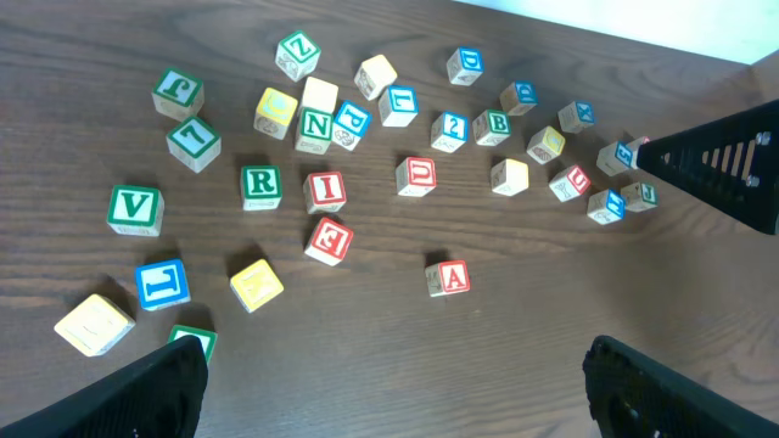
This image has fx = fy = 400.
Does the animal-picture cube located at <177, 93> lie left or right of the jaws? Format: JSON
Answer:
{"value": "left"}
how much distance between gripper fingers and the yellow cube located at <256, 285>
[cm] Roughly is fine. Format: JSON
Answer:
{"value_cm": 24}
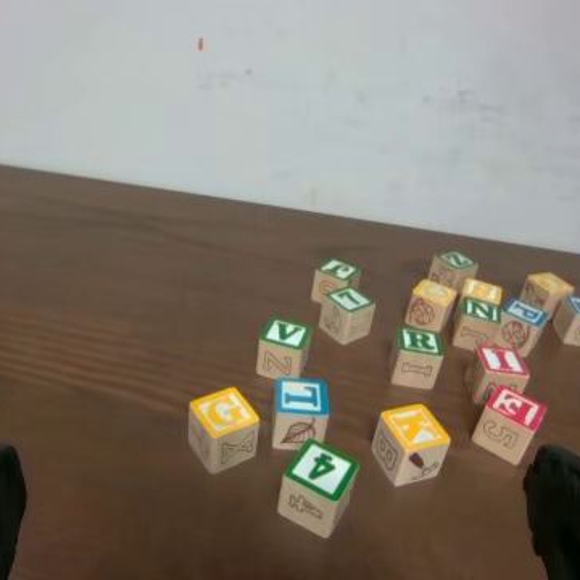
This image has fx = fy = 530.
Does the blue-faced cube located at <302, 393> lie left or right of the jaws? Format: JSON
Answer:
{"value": "right"}
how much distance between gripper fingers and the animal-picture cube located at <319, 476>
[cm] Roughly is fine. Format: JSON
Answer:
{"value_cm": 18}
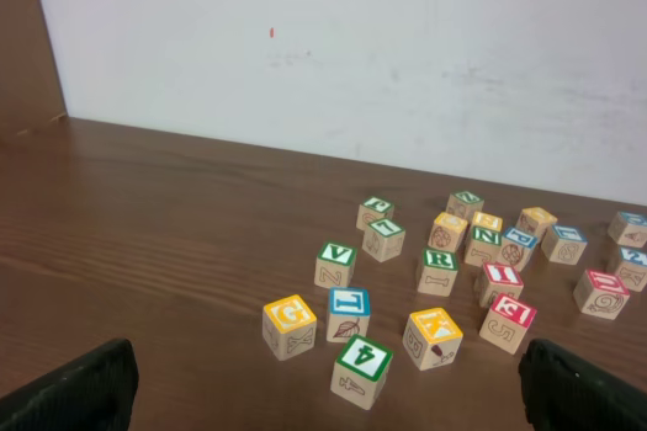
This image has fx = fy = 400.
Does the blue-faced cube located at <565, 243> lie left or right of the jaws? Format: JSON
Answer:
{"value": "right"}
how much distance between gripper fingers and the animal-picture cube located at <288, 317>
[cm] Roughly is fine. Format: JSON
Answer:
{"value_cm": 20}
